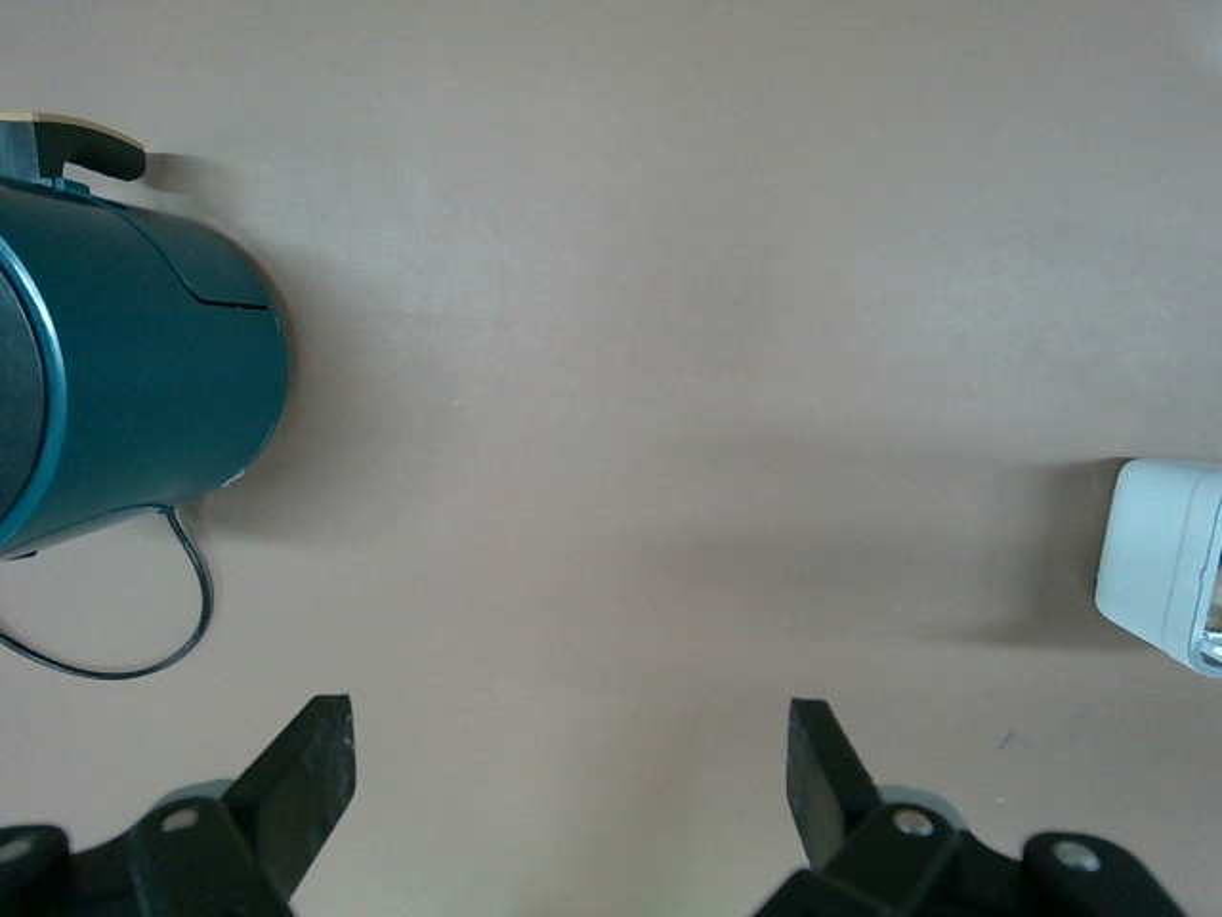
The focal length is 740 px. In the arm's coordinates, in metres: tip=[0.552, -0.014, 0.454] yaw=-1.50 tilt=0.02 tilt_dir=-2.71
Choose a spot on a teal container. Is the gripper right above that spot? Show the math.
Teal container: at (142, 335)
Going straight down, the gripper lands at: (600, 480)
Error right in the picture ≈ -0.261 m
Error up in the picture ≈ 0.115 m
Picture right, in the arm's axes = (cos(yaw), sin(yaw)) = (cos(-1.50), sin(-1.50)) = (0.071, -0.997)
Picture up, in the arm's axes = (-sin(yaw), cos(yaw)) = (0.997, 0.071)
Move = error right · picture right + error up · picture up = -0.261 · (0.071, -0.997) + 0.115 · (0.997, 0.071) = (0.096, 0.268) m
Goal = tip + move = (0.552, -0.014) + (0.096, 0.268) = (0.648, 0.254) m
Distance to move = √(0.096² + 0.268²) = 0.285 m
Lined up (within 0.02 m)? 0.285 ≥ 0.02, so no
